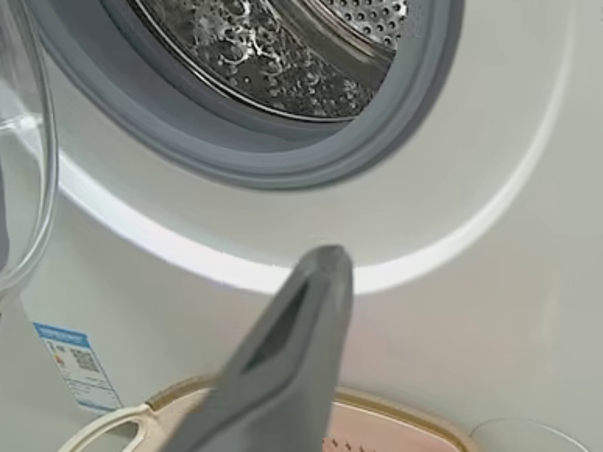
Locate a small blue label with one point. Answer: (74, 367)
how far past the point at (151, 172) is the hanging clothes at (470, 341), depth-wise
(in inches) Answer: Not found.
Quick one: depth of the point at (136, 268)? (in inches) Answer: About 24 inches.
